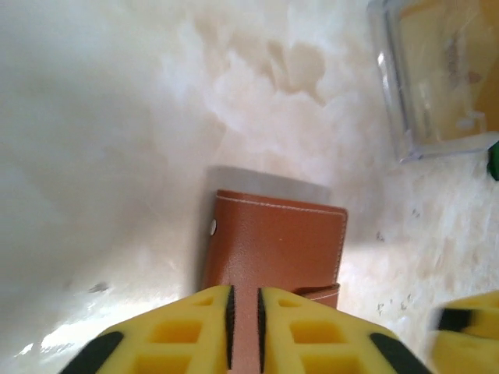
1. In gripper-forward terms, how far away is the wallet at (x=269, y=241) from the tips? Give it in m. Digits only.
0.037
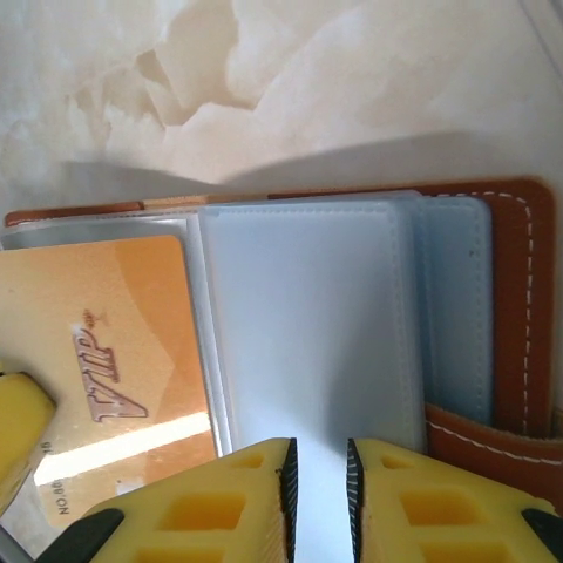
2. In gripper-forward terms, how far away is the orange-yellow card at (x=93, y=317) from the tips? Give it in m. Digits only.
0.037
